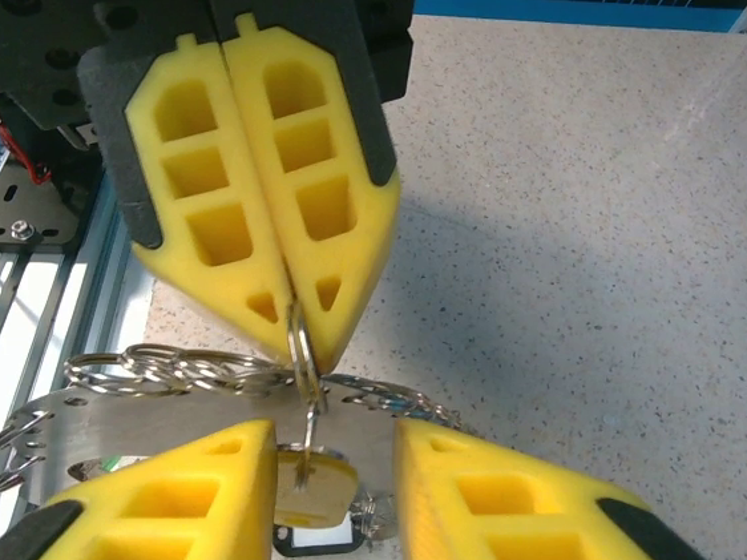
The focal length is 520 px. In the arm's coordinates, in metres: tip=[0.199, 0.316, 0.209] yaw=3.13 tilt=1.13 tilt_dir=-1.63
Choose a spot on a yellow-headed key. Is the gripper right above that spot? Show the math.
Yellow-headed key: at (323, 494)
Going straight down, the gripper lands at: (324, 482)
Gap right in the image ≈ 0.000 m
Gap up in the image ≈ 0.000 m
Image right, in the arm's axes = (cos(yaw), sin(yaw)) = (cos(3.13), sin(3.13)) = (-1.000, 0.012)
Image up, in the arm's axes = (-sin(yaw), cos(yaw)) = (-0.012, -1.000)
Move = gap right × image right + gap up × image up = 0.000 × (-1.000, 0.012) + 0.000 × (-0.012, -1.000) = (0.000, 0.000) m
Target = tip + move = (0.199, 0.316) + (0.000, 0.000) = (0.199, 0.316) m
Length of the move = √(0.000² + 0.000²) = 0.000 m
Lined up (within 0.02 m)? 0.000 < 0.02, so yes
